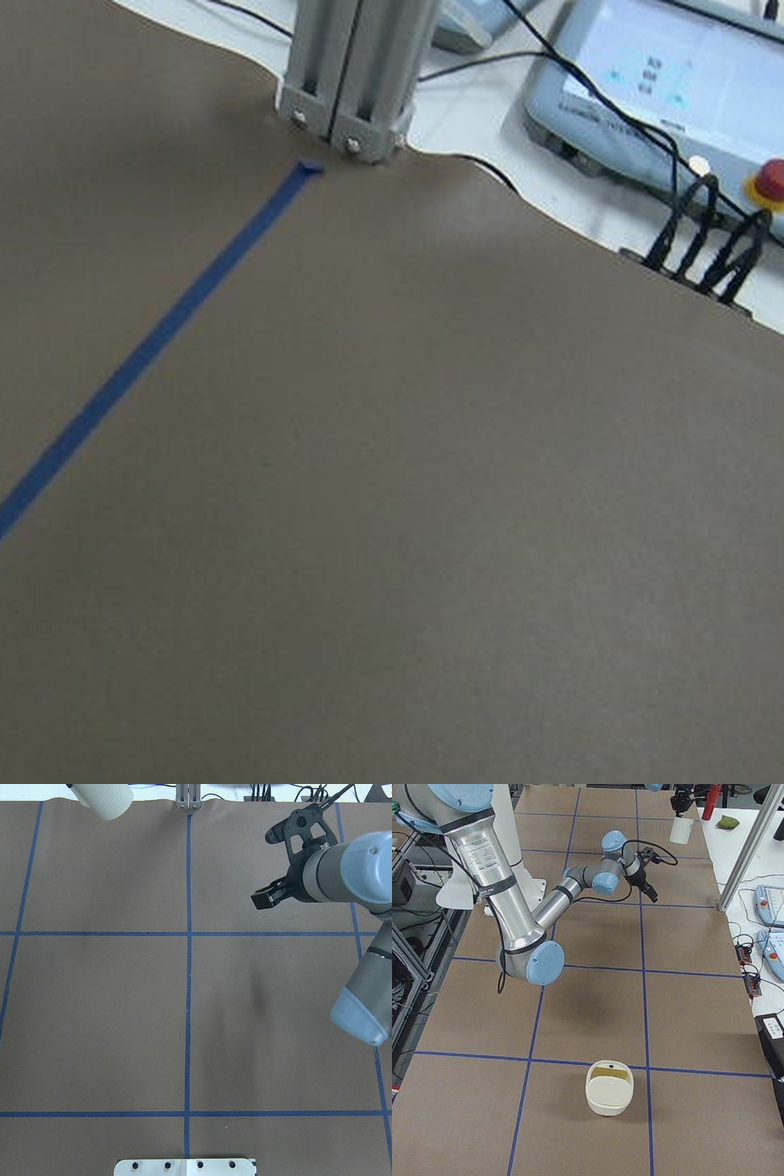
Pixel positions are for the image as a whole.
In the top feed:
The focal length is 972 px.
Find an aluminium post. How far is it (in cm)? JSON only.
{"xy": [362, 51], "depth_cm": 46.6}
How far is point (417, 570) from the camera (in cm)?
39.7
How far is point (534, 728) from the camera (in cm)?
36.9
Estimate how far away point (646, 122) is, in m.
0.645
